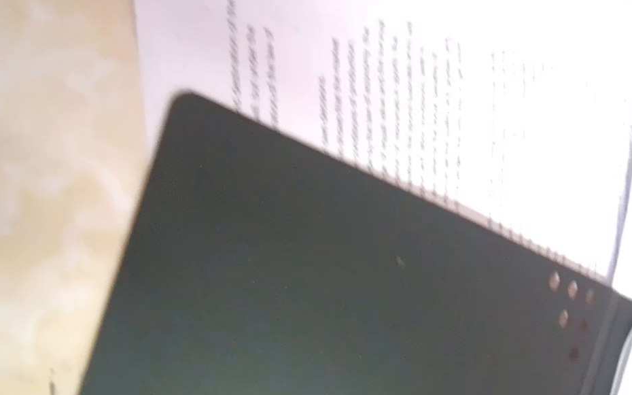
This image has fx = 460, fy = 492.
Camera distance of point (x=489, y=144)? 207mm
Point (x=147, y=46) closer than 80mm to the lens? no
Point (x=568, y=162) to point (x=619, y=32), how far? 70mm
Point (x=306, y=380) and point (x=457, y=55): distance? 141mm
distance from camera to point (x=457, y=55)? 199mm
